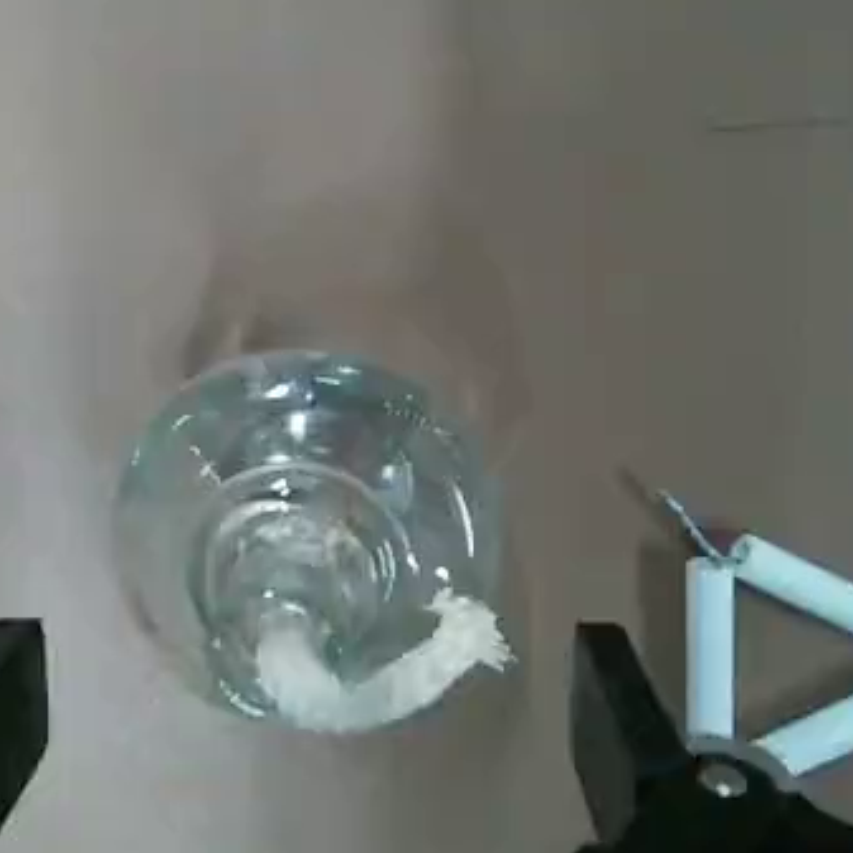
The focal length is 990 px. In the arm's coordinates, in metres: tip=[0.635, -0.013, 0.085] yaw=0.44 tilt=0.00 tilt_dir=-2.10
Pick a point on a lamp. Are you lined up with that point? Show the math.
Lamp: pixel (302, 532)
Going straight down, the gripper lands at: (315, 635)
Offset right in the image ~ -0.005 m
Offset up in the image ~ 0.003 m
Image right, in the arm's axes = (cos(yaw), sin(yaw)) = (cos(0.44), sin(0.44)) = (0.905, 0.426)
Image up, in the arm's axes = (-sin(yaw), cos(yaw)) = (-0.426, 0.905)
Move = offset right * image right + offset up * image up = -0.005 * (0.905, 0.426) + 0.003 * (-0.426, 0.905) = (-0.006, 0.001) m
Goal = tip + move = (0.635, -0.013) + (-0.006, 0.001) = (0.629, -0.012) m
Distance to move = sqrt((-0.006)**2 + 0.001**2) = 0.006 m
Lined up (within 0.02 m)? 0.006 < 0.02, so yes
